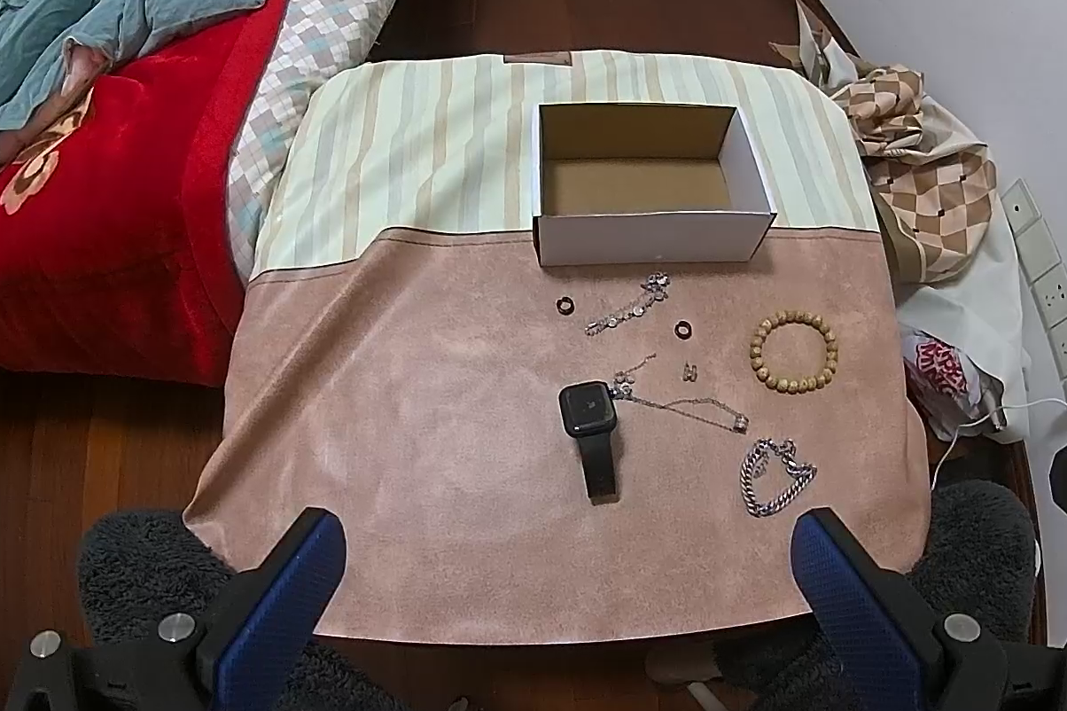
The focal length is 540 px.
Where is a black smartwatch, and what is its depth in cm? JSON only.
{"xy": [588, 413], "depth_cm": 34.2}
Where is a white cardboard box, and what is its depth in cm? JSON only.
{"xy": [627, 181], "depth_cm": 46.8}
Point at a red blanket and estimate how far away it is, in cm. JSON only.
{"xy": [100, 289], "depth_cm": 47.1}
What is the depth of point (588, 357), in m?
0.407
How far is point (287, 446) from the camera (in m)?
0.376
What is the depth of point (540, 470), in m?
0.375
